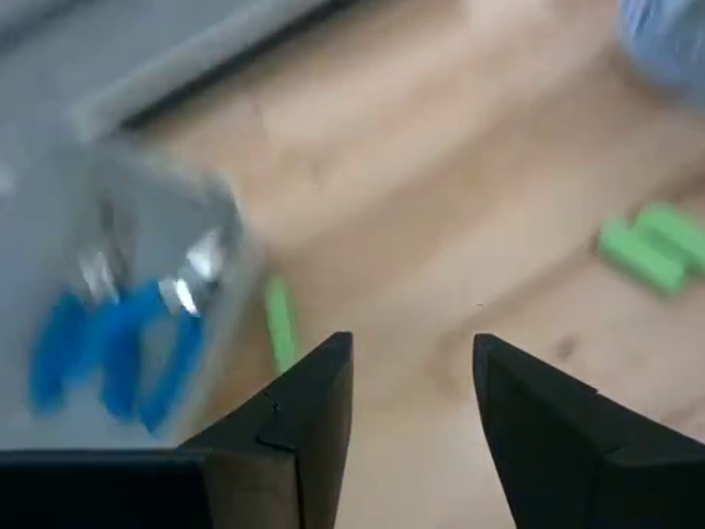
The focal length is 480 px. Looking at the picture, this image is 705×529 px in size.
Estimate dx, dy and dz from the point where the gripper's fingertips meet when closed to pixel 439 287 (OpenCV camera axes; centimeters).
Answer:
(4.3, -0.5, 20.3)

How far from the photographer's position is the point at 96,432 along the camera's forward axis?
311 mm

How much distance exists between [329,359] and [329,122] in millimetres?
280

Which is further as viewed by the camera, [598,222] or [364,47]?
[364,47]

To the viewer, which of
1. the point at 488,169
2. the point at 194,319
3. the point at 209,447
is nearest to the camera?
the point at 209,447

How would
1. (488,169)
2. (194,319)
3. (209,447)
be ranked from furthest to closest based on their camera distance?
(488,169)
(194,319)
(209,447)

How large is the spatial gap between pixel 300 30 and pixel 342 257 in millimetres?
174

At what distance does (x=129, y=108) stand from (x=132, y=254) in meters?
0.106

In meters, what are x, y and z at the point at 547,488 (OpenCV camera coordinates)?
(0.029, 0.034, 0.070)

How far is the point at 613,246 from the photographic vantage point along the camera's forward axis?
293 mm

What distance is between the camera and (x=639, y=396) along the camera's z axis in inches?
11.25

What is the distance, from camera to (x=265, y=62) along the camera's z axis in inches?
14.09

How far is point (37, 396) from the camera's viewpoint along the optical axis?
30.7cm

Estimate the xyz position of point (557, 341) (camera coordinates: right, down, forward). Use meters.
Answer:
(0.131, 0.049, 0.297)

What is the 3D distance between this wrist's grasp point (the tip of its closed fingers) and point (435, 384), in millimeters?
202

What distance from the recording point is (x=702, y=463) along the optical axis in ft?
0.134

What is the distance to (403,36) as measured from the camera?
1.152 ft

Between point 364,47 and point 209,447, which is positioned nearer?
point 209,447

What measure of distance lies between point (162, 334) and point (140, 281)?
39 mm

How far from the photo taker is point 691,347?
0.288m

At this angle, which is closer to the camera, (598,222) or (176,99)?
(598,222)

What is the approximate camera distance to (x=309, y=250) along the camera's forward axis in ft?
1.066

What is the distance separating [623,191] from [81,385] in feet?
1.257

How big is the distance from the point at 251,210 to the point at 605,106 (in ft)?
0.842

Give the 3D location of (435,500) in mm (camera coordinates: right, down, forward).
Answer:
(51, 144, 286)

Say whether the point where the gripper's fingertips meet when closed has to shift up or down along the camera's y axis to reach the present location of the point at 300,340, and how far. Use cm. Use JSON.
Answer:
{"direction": "down", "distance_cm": 2.9}

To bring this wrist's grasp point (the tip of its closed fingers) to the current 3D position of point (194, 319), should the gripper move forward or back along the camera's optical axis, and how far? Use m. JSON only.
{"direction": "forward", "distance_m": 0.182}
